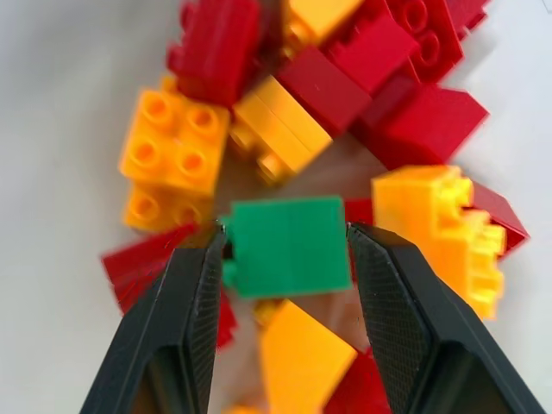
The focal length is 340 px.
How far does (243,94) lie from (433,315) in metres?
0.093

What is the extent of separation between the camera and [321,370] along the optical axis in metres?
0.108

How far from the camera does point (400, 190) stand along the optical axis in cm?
10.9

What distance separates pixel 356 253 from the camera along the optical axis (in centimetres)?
9.2

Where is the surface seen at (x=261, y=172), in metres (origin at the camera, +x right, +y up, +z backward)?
(-0.004, 0.013, -0.129)

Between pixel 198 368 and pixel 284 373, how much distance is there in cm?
5.0

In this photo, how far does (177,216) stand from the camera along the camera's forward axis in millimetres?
118

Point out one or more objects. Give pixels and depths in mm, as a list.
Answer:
- small green plastic studded brick [286, 244]: 106 mm

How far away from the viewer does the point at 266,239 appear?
10.6cm

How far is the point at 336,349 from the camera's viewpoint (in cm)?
11.0

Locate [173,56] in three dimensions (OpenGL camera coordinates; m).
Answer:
(-0.030, 0.047, -0.106)

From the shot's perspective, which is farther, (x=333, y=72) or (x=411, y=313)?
(x=333, y=72)

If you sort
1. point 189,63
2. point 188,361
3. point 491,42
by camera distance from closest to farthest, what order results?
1. point 188,361
2. point 189,63
3. point 491,42

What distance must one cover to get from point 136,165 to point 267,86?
1.95 inches

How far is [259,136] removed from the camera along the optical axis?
0.113 m

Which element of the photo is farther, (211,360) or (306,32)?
(306,32)

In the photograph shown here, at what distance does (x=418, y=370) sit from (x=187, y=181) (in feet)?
0.261

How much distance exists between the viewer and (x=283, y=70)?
4.57 inches
